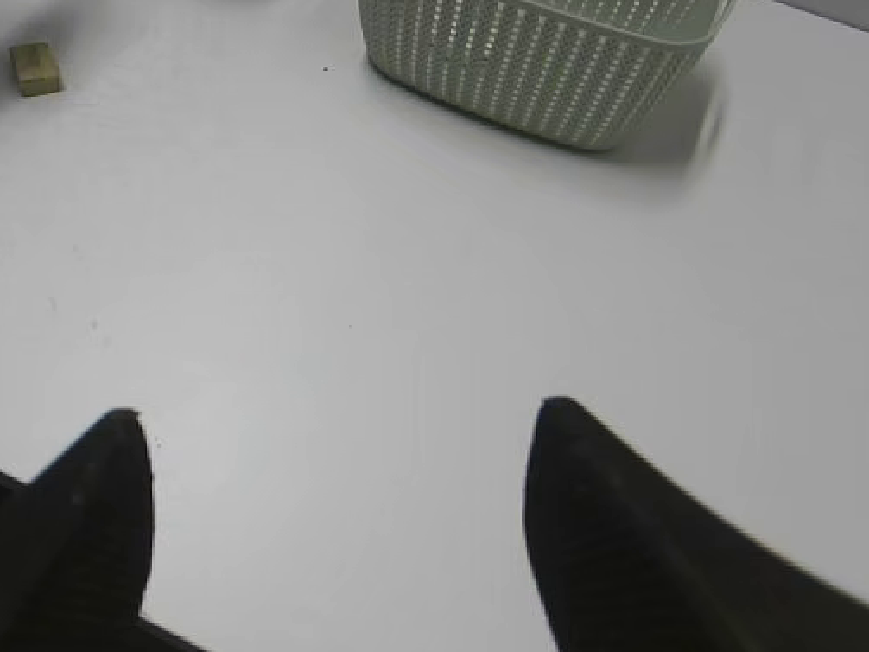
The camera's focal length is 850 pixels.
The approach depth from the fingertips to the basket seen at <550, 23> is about 0.349 m.
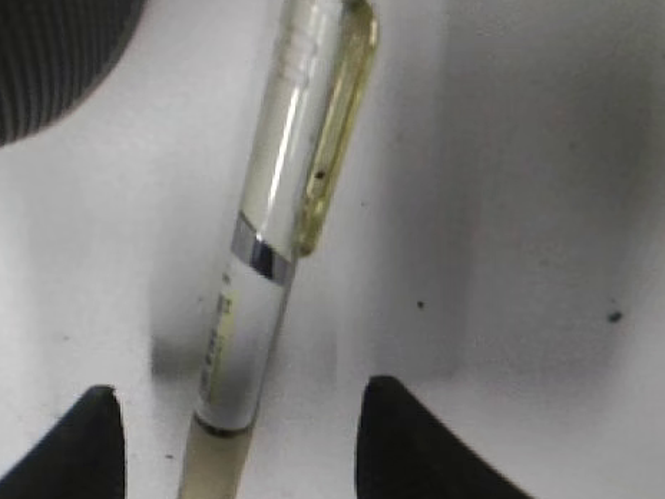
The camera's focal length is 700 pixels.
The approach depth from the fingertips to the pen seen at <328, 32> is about 0.024 m.
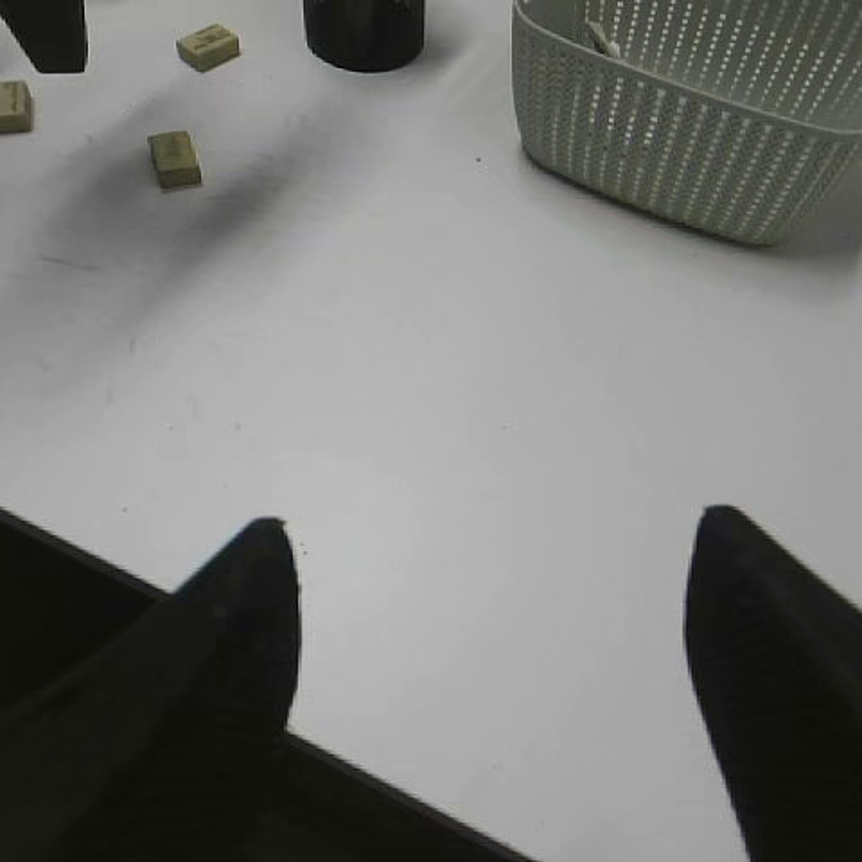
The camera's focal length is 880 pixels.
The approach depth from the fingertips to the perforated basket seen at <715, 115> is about 0.348 m.
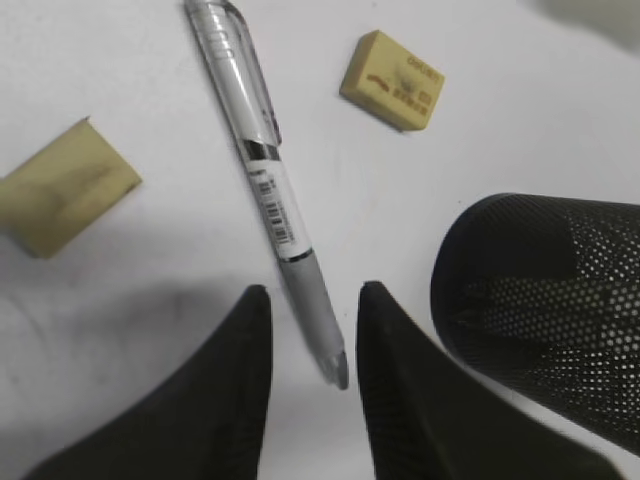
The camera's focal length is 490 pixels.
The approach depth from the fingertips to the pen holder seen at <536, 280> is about 0.025 m.
